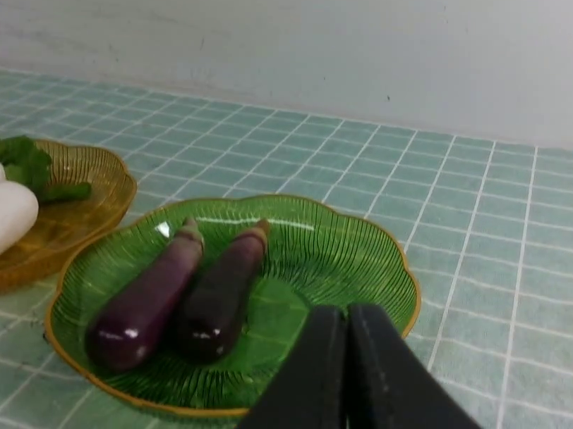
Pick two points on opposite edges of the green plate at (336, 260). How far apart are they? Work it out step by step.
Real span ≈ 24.4 cm
Edge pixels: (78, 370), (378, 225)
Span in the image = √((378 − 78)² + (370 − 225)²) = 333 px
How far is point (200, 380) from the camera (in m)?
0.41
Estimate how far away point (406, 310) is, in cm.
43.3
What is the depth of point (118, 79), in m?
0.93
